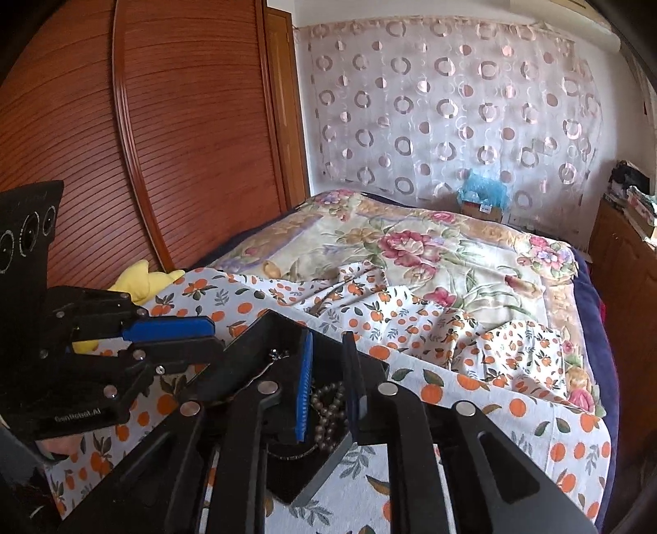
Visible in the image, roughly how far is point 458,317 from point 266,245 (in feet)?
2.327

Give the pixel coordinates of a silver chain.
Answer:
[258,374]

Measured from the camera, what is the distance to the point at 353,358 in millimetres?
100

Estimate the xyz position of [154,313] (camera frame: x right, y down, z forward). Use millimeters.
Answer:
(-279, 58, 338)

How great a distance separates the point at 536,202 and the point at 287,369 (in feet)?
6.504

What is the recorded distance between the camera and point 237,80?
0.792 m

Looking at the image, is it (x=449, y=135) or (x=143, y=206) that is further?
(x=449, y=135)

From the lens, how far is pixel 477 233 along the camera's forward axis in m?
0.981

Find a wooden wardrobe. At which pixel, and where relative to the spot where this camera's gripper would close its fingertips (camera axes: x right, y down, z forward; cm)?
(144, 144), offset (-61.7, -48.3, 46.7)

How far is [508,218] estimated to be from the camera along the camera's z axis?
1464mm

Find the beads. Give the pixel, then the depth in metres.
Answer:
(329, 407), 0.195 metres

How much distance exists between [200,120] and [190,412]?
1043mm

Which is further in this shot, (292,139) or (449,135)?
(292,139)

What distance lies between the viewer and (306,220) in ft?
3.723

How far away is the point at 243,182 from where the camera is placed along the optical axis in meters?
1.049

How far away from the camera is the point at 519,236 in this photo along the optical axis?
3.010 feet

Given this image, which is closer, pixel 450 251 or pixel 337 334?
pixel 337 334

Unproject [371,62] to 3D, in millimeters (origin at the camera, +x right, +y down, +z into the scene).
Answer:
(331, -1592, 1347)

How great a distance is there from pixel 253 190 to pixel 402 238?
0.712m

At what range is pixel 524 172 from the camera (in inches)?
48.97
